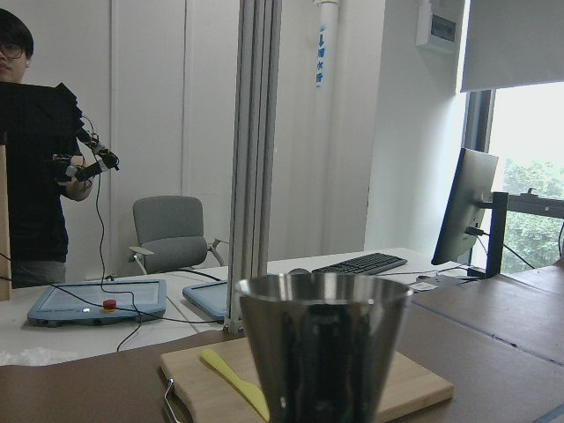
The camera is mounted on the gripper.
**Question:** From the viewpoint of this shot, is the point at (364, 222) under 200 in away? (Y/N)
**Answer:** Y.

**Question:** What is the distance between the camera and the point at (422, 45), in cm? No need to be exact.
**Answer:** Approximately 261 cm.

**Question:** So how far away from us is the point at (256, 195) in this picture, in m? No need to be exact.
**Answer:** Approximately 0.67 m.

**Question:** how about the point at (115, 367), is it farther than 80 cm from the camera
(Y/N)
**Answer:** N.

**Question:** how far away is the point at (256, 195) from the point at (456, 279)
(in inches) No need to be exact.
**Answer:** Approximately 33 in.

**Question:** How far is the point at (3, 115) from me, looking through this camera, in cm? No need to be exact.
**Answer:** Approximately 98 cm.

